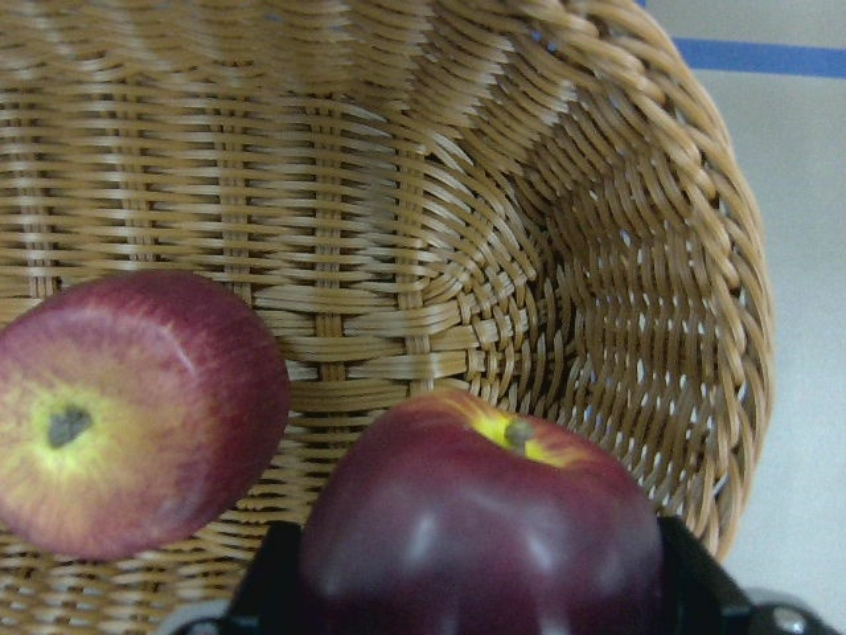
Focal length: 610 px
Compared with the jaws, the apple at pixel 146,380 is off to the left.
